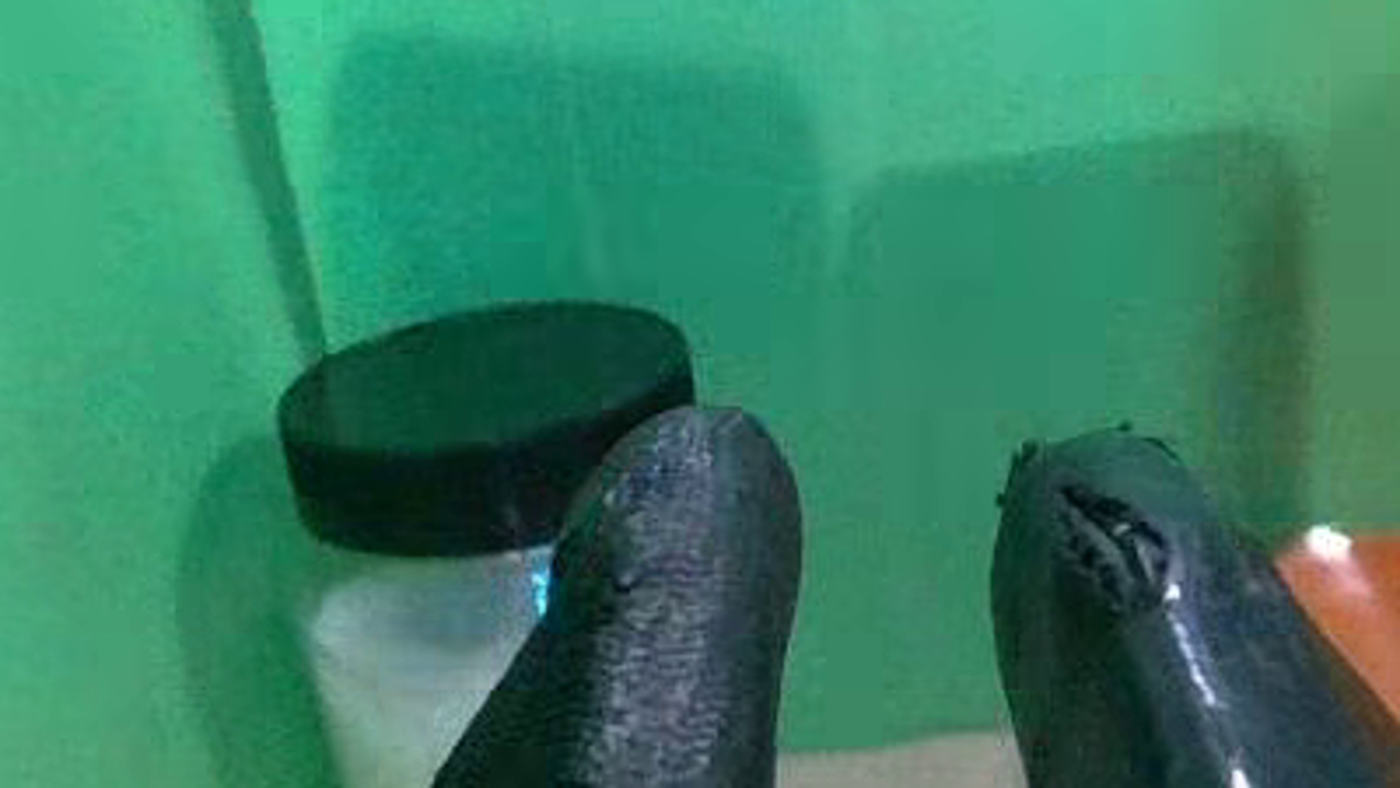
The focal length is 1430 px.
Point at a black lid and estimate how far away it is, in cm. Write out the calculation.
Pixel: (463, 457)
Edge pixels: (290, 467), (690, 394)
Apparent span = √((690 - 290)² + (467 - 394)²) = 407 px
Actual span ≈ 9.9 cm
Distance from the camera = focal length · actual span / apparent span = 1430 · 9.9 / 407 = 34.8 cm
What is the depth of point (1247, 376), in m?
0.434
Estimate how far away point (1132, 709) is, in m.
0.068
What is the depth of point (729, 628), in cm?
7.2
